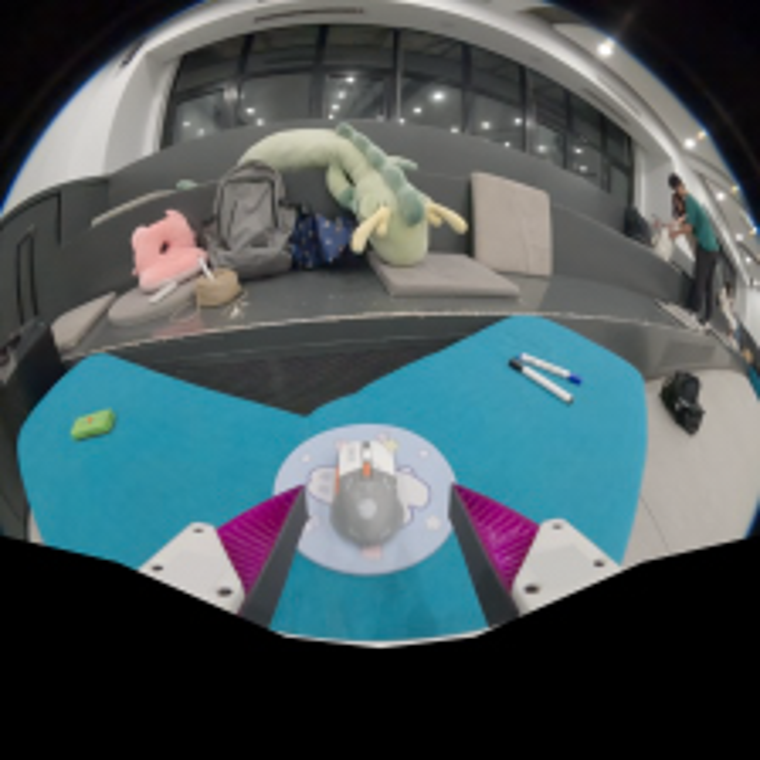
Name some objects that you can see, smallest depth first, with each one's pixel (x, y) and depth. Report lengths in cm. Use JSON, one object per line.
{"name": "gray computer mouse", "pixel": [368, 500], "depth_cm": 24.9}
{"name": "tan hat", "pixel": [222, 286], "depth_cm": 73.7}
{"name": "green dragon plush toy", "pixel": [371, 184], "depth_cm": 82.6}
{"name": "gray backpack", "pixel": [249, 232], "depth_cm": 84.5}
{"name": "pink plush pillow", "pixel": [167, 249], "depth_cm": 84.6}
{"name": "dark blue bag", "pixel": [334, 235], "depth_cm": 91.9}
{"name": "beige cushion", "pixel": [439, 273], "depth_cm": 94.1}
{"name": "dark blue bag", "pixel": [303, 245], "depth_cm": 95.8}
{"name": "beige cushion", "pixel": [510, 218], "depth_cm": 112.0}

